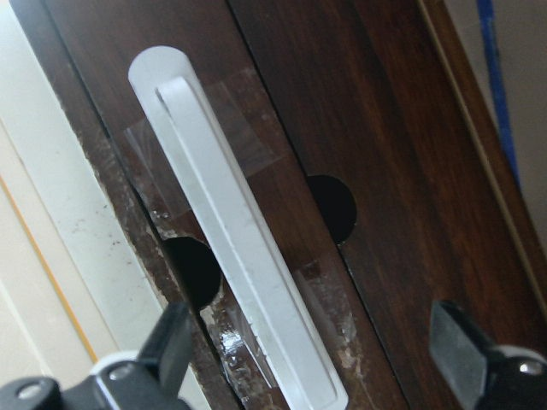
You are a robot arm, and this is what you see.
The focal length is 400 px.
Which way should the end effector shift to line up with the white bar seen at 270,295, left or right?
A. left B. right
A
From this vantage point, how far off is the white bar seen at 270,295?
A. 16.9 centimeters B. 37.1 centimeters C. 81.4 centimeters
A
